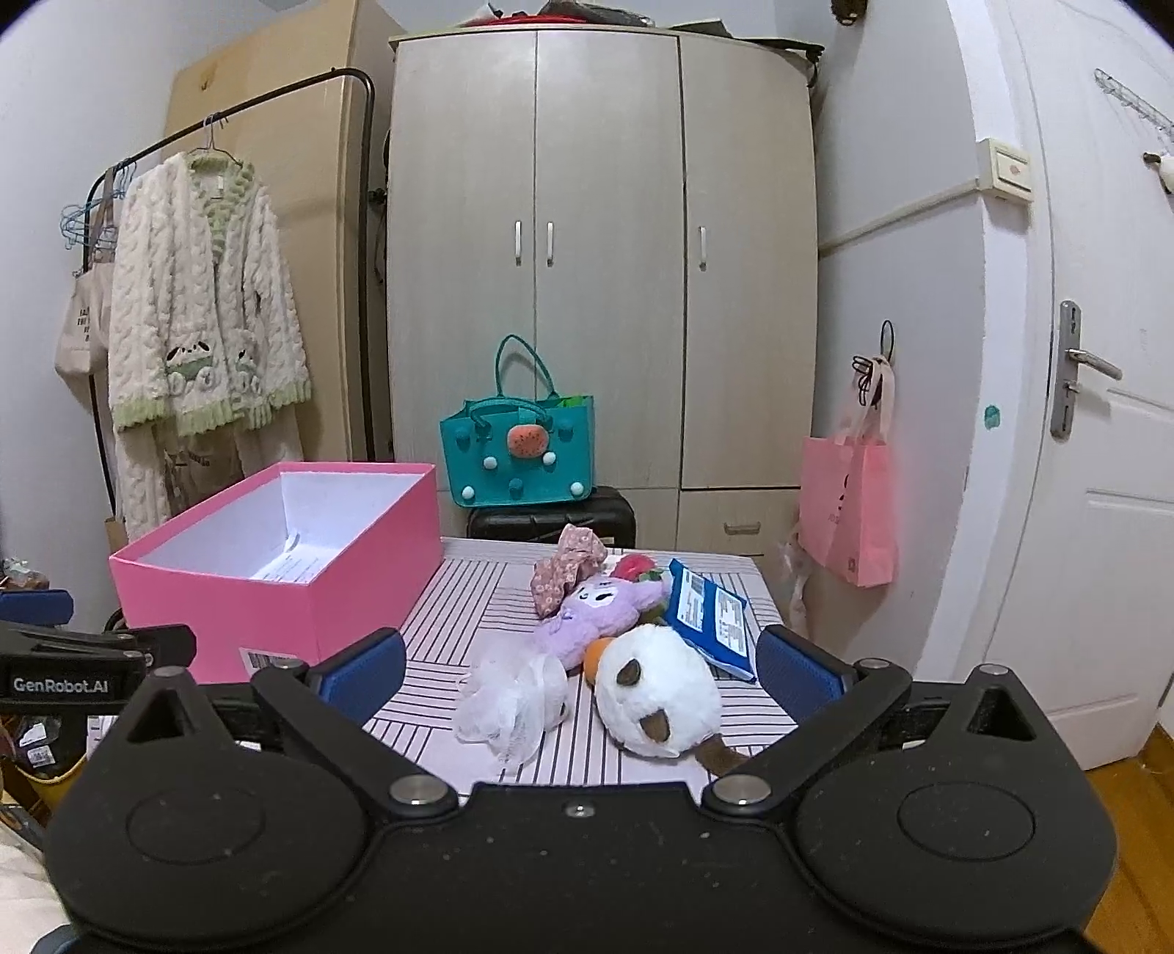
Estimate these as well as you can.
- Next: the blue packet or the fleece robe, which is closer to the camera? Use a full sentence.
- In the depth comparison of the blue packet and the fleece robe, the closer one is the blue packet.
- I need to know which is nearer the camera, the pink bag near x=848, y=507 or the purple plush near x=606, y=613. Use a full sentence.
- In this photo, of the pink bag near x=848, y=507 and the purple plush near x=606, y=613, the one closer to the camera is the purple plush.
- Tell me how wide the white plush near x=657, y=694 is. Report lengths in centimetres. Use a full sentence.
- To grasp the white plush near x=657, y=694, the gripper must open about 7.5 centimetres.
- what is distance of the teal bag near x=518, y=456 to the camera
Report lengths in centimetres. Use a full sentence.
- The camera is separated from the teal bag near x=518, y=456 by 109.3 centimetres.
- how far between the blue packet near x=709, y=617 and the white plush near x=657, y=694
Report lengths in centimetres. Use a full sentence.
- The white plush near x=657, y=694 lies at a distance from the blue packet of about 15.3 centimetres.
- distance from camera to the wardrobe? Report lengths in centimetres. Tell me briefly.
- The camera depth at the wardrobe is 118.2 centimetres.
